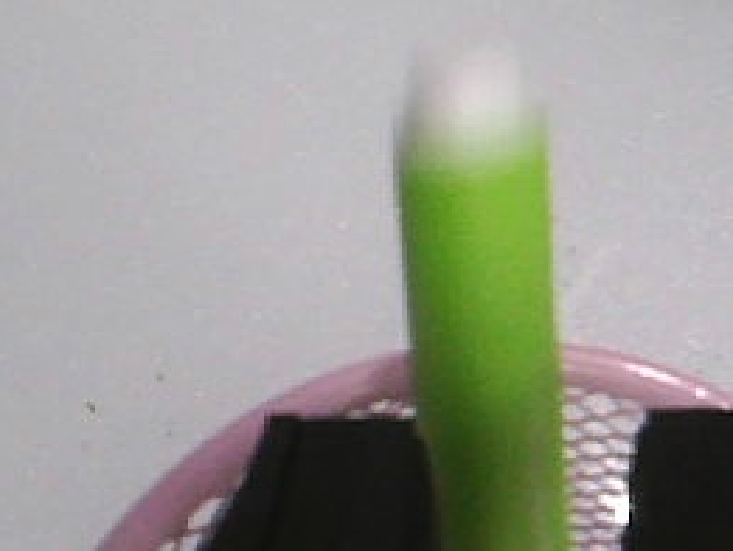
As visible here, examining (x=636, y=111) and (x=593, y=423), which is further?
(x=636, y=111)

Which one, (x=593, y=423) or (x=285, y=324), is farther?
(x=285, y=324)

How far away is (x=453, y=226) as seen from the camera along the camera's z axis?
103 millimetres

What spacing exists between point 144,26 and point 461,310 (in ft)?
0.819

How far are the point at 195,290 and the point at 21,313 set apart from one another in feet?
0.111

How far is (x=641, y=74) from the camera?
0.322 meters

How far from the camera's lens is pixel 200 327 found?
28.2 cm

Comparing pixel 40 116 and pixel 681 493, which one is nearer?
pixel 681 493

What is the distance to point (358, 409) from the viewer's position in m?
0.241

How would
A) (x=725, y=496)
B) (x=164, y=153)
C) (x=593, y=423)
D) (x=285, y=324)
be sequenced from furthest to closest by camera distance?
(x=164, y=153), (x=285, y=324), (x=593, y=423), (x=725, y=496)

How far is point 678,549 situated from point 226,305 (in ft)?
0.642

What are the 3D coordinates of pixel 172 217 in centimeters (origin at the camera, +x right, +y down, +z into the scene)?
(-4.1, -1.3, 30.0)

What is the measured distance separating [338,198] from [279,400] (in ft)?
0.237

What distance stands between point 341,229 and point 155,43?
7.6 cm

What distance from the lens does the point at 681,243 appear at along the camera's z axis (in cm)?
28.9

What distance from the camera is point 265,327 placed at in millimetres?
281

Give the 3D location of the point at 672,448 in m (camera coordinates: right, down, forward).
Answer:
(0.024, 0.013, 0.108)

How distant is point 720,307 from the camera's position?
0.277 meters

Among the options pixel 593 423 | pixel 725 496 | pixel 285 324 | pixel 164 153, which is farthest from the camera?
pixel 164 153

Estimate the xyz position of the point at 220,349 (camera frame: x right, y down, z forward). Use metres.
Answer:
(-0.028, 0.014, 0.278)

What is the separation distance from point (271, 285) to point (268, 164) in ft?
0.113

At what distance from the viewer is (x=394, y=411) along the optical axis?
245 millimetres

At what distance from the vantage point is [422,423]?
4.50 inches
